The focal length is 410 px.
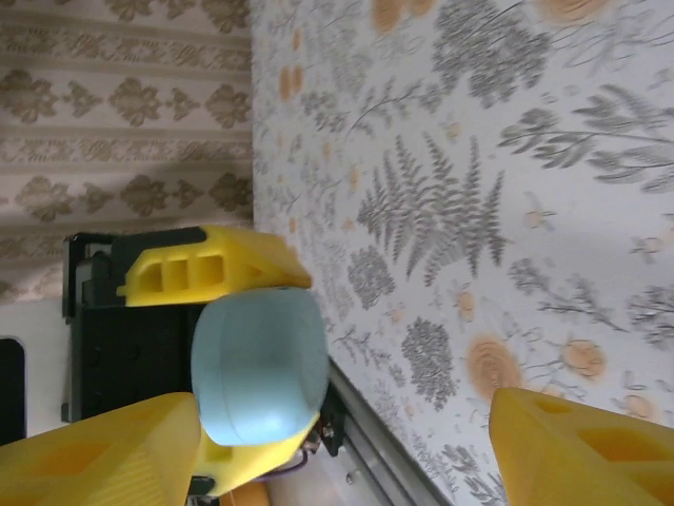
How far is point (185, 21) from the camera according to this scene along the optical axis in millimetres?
604

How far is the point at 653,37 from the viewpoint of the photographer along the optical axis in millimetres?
144

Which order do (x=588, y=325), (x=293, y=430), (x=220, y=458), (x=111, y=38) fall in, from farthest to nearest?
1. (x=111, y=38)
2. (x=588, y=325)
3. (x=220, y=458)
4. (x=293, y=430)

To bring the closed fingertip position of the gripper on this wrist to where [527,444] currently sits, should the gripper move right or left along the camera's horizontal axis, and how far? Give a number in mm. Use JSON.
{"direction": "right", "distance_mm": 34}

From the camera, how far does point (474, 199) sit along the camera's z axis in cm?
22.9

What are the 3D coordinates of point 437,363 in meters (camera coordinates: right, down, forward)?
(0.065, 0.074, 0.274)

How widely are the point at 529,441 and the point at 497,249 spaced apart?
154 mm

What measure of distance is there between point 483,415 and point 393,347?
3.75 inches

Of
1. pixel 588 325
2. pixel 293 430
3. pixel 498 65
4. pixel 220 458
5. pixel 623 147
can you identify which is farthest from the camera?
pixel 498 65

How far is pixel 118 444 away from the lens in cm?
6.8

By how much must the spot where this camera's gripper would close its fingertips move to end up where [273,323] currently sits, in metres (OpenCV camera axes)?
(-0.018, -0.018, 0.011)

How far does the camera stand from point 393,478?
0.343 m

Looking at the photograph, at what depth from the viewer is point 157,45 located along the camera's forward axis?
59.8 cm

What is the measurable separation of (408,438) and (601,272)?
20.8cm

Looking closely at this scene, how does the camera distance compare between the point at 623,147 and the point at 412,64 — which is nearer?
the point at 623,147

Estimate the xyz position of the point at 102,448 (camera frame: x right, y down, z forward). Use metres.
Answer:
(-0.041, 0.034, 0.070)

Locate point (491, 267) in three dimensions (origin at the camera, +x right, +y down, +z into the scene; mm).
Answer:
(82, 8, 223)

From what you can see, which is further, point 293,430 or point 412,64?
point 412,64

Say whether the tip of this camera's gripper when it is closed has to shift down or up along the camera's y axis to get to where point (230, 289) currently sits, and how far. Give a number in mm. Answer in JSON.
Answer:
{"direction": "up", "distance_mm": 24}

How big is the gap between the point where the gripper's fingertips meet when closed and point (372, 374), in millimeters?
275

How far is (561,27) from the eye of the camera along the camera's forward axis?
0.567 feet

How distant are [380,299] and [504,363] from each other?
0.127 m

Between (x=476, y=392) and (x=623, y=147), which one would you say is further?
(x=476, y=392)

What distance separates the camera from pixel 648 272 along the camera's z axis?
0.153m

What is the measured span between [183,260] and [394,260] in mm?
192

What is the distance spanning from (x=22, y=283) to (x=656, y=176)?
764 millimetres

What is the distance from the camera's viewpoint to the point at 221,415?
3.92 inches
